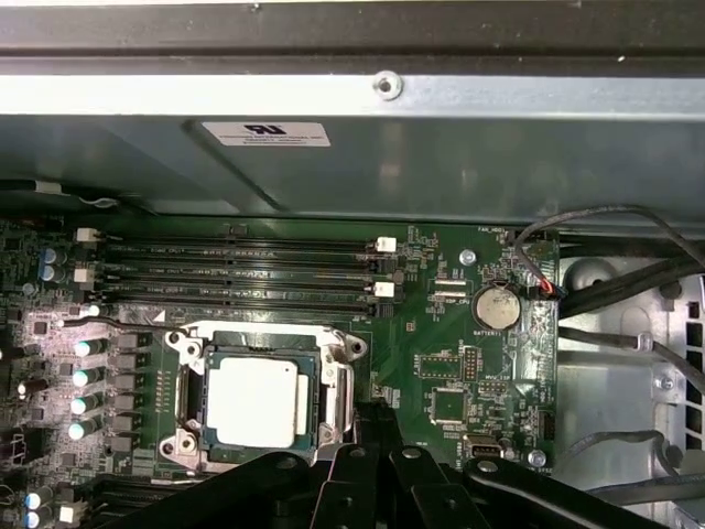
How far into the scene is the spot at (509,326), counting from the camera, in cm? The depth is 21.0 cm.
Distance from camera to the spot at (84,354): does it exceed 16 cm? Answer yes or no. yes
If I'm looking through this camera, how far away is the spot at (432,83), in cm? It's about 7.0 cm away.
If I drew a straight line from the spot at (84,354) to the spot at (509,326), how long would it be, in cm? Somewhere around 21.4 cm.
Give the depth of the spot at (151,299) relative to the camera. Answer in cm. Somewhere near 22.8 cm.
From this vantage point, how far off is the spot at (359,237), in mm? I'd estimate 219 mm.
